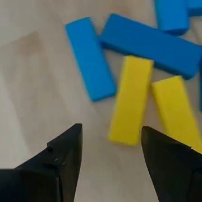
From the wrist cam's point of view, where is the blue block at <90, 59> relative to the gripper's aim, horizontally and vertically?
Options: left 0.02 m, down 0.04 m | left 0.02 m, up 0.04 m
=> left 0.02 m, up 0.04 m
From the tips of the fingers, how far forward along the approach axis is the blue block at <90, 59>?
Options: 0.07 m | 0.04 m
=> 0.07 m
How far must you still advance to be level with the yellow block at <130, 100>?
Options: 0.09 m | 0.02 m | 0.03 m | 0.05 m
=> 0.05 m
